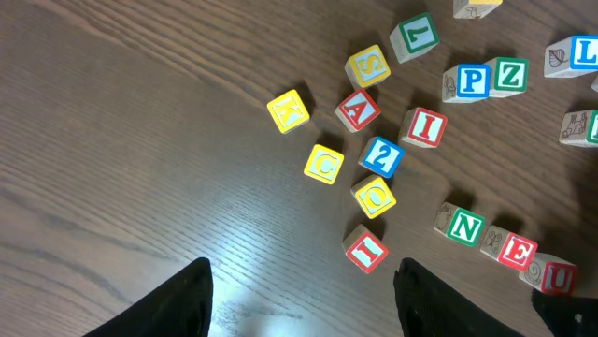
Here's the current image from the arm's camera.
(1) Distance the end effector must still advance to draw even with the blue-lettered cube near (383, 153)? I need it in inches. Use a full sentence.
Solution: In the pointing direction, the distance still to close between the jaws and the blue-lettered cube near (383, 153) is 7.3 inches.
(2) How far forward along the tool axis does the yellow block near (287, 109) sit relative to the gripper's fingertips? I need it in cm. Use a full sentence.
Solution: Looking down the gripper's axis, the fingertips are behind the yellow block near (287, 109) by 20.0 centimetres.
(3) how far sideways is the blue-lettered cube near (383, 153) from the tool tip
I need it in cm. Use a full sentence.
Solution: The arm's lateral step to align the jaws with the blue-lettered cube near (383, 153) is 7.5 centimetres right.
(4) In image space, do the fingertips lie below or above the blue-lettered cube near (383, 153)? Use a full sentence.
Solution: The fingertips appear below the blue-lettered cube near (383, 153) in the photo.
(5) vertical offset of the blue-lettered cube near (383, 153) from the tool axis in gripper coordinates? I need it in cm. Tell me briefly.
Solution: The gripper should go 3.8 centimetres down.
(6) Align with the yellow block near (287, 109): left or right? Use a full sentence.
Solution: Measured against the claw, the yellow block near (287, 109) lies left.
